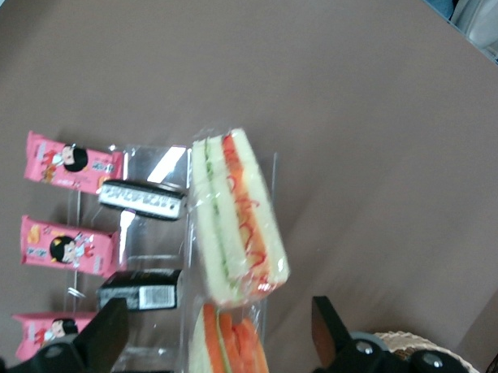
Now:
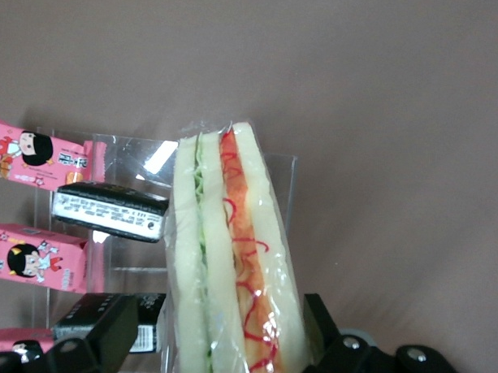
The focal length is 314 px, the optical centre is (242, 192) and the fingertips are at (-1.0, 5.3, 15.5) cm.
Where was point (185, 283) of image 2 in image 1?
[206, 226]
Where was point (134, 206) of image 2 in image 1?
[160, 193]
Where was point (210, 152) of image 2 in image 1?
[216, 149]
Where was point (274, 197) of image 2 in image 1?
[261, 174]
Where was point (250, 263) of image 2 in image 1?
[247, 213]
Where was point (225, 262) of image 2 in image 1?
[231, 213]
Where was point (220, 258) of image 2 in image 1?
[227, 212]
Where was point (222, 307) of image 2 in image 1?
[230, 238]
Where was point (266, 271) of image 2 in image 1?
[258, 217]
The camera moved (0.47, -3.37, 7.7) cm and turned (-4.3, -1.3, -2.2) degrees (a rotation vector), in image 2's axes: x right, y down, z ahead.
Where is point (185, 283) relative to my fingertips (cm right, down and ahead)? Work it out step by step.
In image 1: (206, 226)
Lens distortion: small
Corrected for the turn = (206, 226) rotated by (4.3, 1.3, 2.2) degrees = (213, 201)
Disparity in y = 201 - 283 = -82 px
Pixels from centre = 201 - 192 = 9 px
Depth = (focal length * move down - pixels from centre * move ahead) / disparity = (314 * (-3.37) - 9 * 7.7) / (-82) = (-1058.18 - 69.3) / (-82) = -1127.48 / (-82) = 13.7 cm
Right of the camera = (x - centre x) * depth / focal length = (185 - 242) * 13.7 / 314 = -2.5 cm
Down from the camera = (y - centre y) * depth / focal length = (283 - 192) * 13.7 / 314 = 4.0 cm
Offset = (right, down, depth) - fingertips = (-2.5, 4.0, 13.7) - (-1.0, 5.3, 15.5) = (-1.5, -1.3, -1.8) cm
Would closing now pinch that exact spot? maybe
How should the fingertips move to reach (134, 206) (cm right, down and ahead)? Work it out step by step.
In image 1: (160, 193)
Lens distortion: small
Corrected for the turn = (160, 193) rotated by (4.3, 1.3, 2.2) degrees = (168, 166)
Disparity in y = 166 - 206 = -40 px
Pixels from centre = 166 - 192 = -26 px
Depth = (focal length * move down - pixels from centre * move ahead) / disparity = (314 * (-3.37) - (-26) * 7.7) / (-40) = (-1058.18 - (-200.2)) / (-40) = -857.98 / (-40) = 21.4 cm
Right of the camera = (x - centre x) * depth / focal length = (134 - 242) * 21.4 / 314 = -7.4 cm
Down from the camera = (y - centre y) * depth / focal length = (206 - 192) * 21.4 / 314 = 1.0 cm
Offset = (right, down, depth) - fingertips = (-7.4, 1.0, 21.4) - (-1.0, 5.3, 15.5) = (-6.4, -4.3, 5.9) cm
Would closing now pinch that exact spot? no
